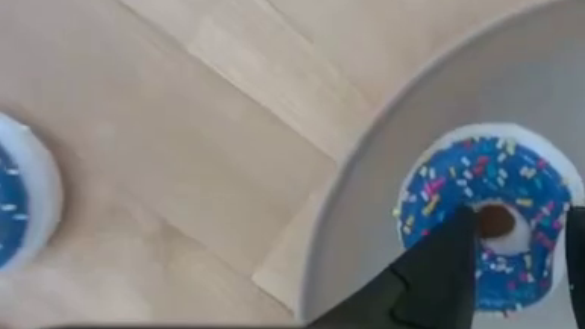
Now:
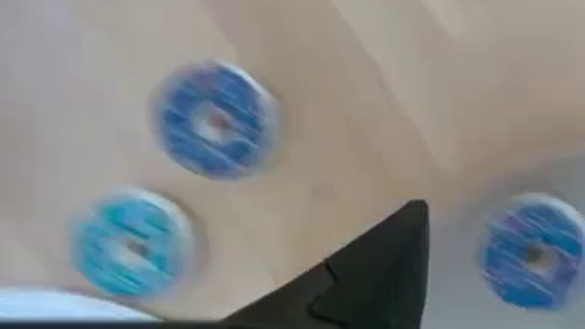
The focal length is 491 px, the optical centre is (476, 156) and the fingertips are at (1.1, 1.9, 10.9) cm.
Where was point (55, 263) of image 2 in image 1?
out of view
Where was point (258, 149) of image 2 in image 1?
[27, 217]
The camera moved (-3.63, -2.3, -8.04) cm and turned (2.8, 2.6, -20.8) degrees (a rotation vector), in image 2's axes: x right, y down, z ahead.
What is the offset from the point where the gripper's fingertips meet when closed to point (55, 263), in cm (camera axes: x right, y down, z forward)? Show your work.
Same point in image 1: out of view, so can't triangulate
Depth by eye ≈ 23.1 cm
Right of the camera ≈ -20.1 cm
Down from the camera ≈ 5.1 cm
From the fingertips = (right, down, depth) − fingertips = (-20.1, 5.1, 23.1) − (1.1, 1.9, 10.9) = (-21.2, 3.2, 12.2) cm
Between the fingers? no
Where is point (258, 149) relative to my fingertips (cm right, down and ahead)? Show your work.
Same point in image 1: (27, 217)
Lens distortion: small
With the camera's turn undone = (27, 217) rotated by (-2.8, -2.6, 20.8) degrees = (-11, 69)
Parallax in x = -11 − 258 = -269 px
Pixels from centre = -11 − 476 = -487 px
Depth = (focal length × move right − pixels from centre × move ahead) / parallax = (491 × (-3.63) − (-487) × (-8.04)) / (-269) = (-1782.33 − 3915.48) / (-269) = -5697.81 / (-269) = 21.2 cm
Right of the camera = (x − centre x) × depth / focal length = (258 − 476) × 21.2 / 491 = -9.4 cm
Down from the camera = (y − centre y) × depth / focal length = (149 − 156) × 21.2 / 491 = -0.3 cm
From the fingertips = (right, down, depth) − fingertips = (-9.4, -0.3, 21.2) − (1.1, 1.9, 10.9) = (-10.5, -2.2, 10.3) cm
Between the fingers? no
